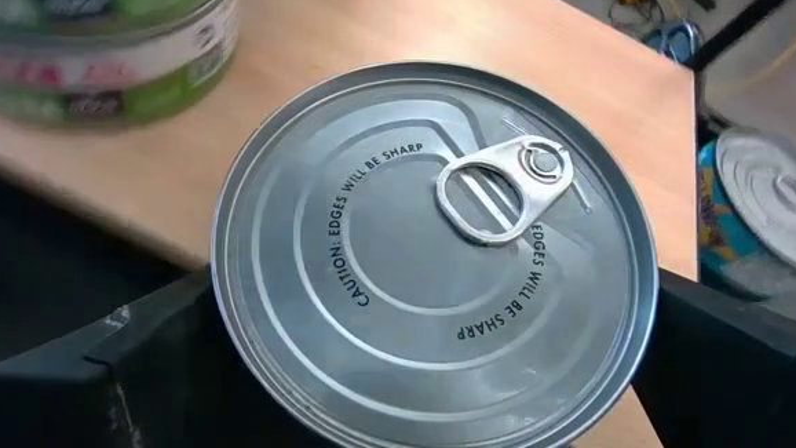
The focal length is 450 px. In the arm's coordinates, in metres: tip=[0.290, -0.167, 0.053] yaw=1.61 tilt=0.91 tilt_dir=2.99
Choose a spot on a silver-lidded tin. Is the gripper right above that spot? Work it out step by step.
Silver-lidded tin: at (434, 247)
Going straight down, the gripper lands at: (435, 277)
Gap right in the image: about -0.008 m
Gap up in the image: about -0.003 m
Image right, in the arm's axes = (cos(yaw), sin(yaw)) = (cos(1.61), sin(1.61)) = (-0.039, 0.999)
Image up, in the arm's axes = (-sin(yaw), cos(yaw)) = (-0.999, -0.039)
Move = gap right * image right + gap up * image up = -0.008 * (-0.039, 0.999) + (-0.003) * (-0.999, -0.039) = (0.003, -0.008) m
Target = tip + move = (0.290, -0.167) + (0.003, -0.008) = (0.293, -0.175) m
Distance to move = sqrt(0.003^2 + (-0.008)^2) = 0.009 m
Lined up (within 0.02 m)? 0.009 < 0.02, so yes
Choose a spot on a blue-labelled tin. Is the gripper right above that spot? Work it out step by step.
Blue-labelled tin: at (765, 214)
Going straight down, the gripper lands at: (435, 277)
Gap right in the image: about 0.185 m
Gap up in the image: about 0.064 m
Image right, in the arm's axes = (cos(yaw), sin(yaw)) = (cos(1.61), sin(1.61)) = (-0.039, 0.999)
Image up, in the arm's axes = (-sin(yaw), cos(yaw)) = (-0.999, -0.039)
Move = gap right * image right + gap up * image up = 0.185 * (-0.039, 0.999) + 0.064 * (-0.999, -0.039) = (-0.071, 0.182) m
Target = tip + move = (0.290, -0.167) + (-0.071, 0.182) = (0.219, 0.015) m
Distance to move = sqrt((-0.071)^2 + 0.182^2) = 0.195 m
Lined up (within 0.02 m)? 0.195 >= 0.02, so no
